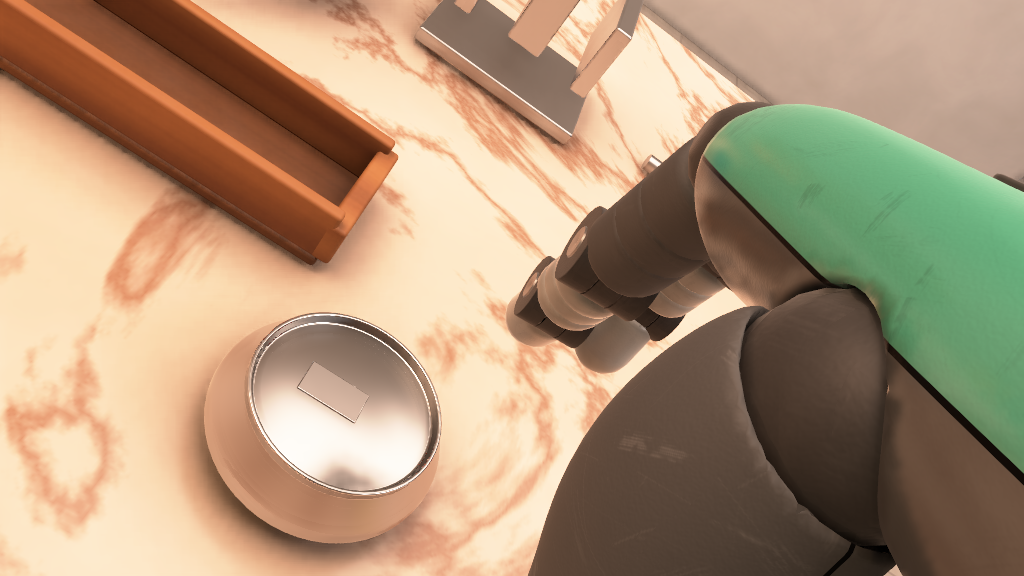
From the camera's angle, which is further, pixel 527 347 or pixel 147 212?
pixel 527 347

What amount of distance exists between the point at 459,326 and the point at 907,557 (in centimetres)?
32.8

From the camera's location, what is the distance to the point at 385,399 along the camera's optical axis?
0.312 metres

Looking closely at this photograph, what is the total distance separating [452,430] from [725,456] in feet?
0.908

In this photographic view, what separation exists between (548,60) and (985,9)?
3.218m

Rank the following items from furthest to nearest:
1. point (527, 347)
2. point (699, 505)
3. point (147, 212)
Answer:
point (527, 347)
point (147, 212)
point (699, 505)

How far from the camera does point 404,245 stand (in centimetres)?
41.6

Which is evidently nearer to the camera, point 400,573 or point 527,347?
point 400,573

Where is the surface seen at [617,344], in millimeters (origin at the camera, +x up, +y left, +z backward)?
(-17, -32, -254)

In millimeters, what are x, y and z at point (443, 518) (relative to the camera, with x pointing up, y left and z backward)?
(-92, 27, -334)

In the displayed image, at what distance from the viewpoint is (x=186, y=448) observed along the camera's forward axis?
0.293 metres

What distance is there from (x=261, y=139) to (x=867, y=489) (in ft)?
1.162

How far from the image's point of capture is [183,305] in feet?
1.071

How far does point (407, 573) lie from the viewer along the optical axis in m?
0.311

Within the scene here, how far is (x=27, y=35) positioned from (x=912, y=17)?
3.499 metres

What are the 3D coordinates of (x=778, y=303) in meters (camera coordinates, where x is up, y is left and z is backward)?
(-0.002, -0.036, -0.112)

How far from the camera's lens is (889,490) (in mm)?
84

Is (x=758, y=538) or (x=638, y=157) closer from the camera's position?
(x=758, y=538)

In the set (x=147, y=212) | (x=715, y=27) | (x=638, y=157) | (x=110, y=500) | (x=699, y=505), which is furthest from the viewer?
(x=715, y=27)

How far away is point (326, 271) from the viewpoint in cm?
37.8

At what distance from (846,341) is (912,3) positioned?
3607 millimetres

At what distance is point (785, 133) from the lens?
5.13 inches

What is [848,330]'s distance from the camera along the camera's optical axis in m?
0.092
